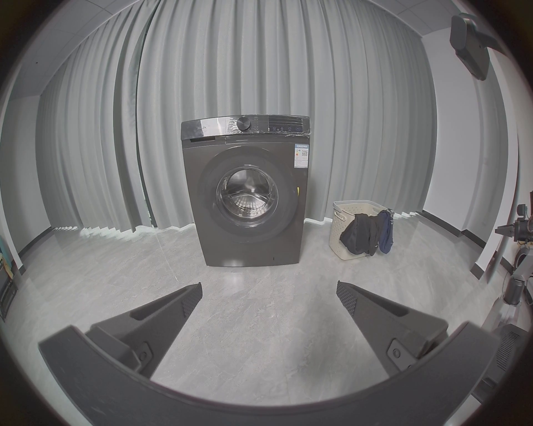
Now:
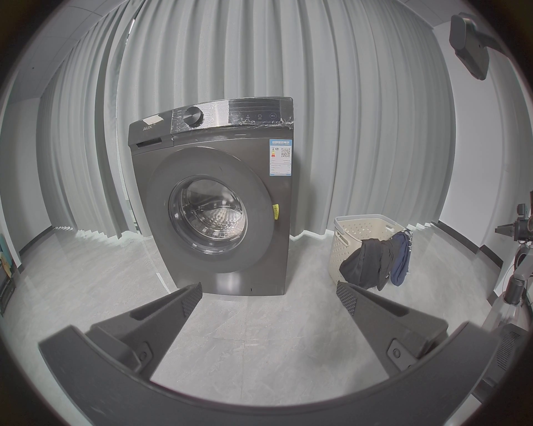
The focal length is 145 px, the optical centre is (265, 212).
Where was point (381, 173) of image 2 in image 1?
[368, 169]
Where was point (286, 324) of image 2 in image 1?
[304, 283]
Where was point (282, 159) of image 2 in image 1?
[302, 157]
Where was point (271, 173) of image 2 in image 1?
[295, 166]
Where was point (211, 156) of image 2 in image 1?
[257, 153]
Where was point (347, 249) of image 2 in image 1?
[344, 223]
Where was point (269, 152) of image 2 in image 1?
[294, 152]
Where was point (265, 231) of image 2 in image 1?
[291, 206]
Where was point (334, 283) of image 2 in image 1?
[336, 254]
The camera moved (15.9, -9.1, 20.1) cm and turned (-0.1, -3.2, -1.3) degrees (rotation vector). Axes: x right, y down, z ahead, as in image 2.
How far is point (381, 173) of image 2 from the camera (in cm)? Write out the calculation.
In image 1: (368, 169)
Lens distortion: too large to triangulate
Depth ≈ 100.9 cm
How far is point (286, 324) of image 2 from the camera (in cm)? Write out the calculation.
In image 1: (304, 283)
Lens distortion: too large to triangulate
Depth ≈ 53.7 cm
